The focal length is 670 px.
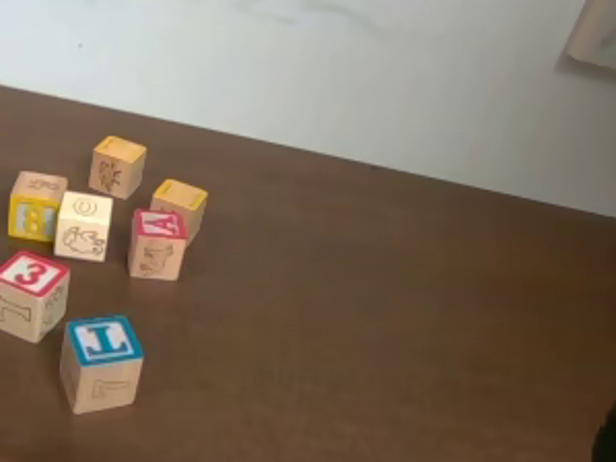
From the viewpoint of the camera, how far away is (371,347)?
414 mm

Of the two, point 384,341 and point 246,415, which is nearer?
point 246,415

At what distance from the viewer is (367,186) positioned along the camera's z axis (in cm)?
61.1

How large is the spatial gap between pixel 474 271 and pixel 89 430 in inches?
13.12

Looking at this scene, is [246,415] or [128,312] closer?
[246,415]

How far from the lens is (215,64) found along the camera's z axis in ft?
1.92

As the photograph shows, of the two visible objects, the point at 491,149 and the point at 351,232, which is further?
the point at 491,149

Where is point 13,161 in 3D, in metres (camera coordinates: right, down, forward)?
(-0.217, -0.051, 0.466)

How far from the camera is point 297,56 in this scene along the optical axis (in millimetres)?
591

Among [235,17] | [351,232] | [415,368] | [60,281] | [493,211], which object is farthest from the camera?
[493,211]

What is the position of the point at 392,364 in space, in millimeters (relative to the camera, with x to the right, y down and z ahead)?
(48, 78, 407)

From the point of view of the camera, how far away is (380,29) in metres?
0.59

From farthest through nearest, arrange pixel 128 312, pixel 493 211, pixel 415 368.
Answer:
pixel 493 211
pixel 415 368
pixel 128 312

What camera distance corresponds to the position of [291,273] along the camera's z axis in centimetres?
45.6

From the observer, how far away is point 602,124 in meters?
0.67

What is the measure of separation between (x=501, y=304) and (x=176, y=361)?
260 mm

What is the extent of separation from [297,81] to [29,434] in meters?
0.41

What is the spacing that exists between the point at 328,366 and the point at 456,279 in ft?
0.55

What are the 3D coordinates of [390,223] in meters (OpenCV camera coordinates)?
(0.065, -0.006, 0.560)

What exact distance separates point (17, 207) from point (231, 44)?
26.9cm

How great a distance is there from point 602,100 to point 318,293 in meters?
0.37

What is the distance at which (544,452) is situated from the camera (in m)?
0.38

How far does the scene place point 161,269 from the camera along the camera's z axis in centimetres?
40.0
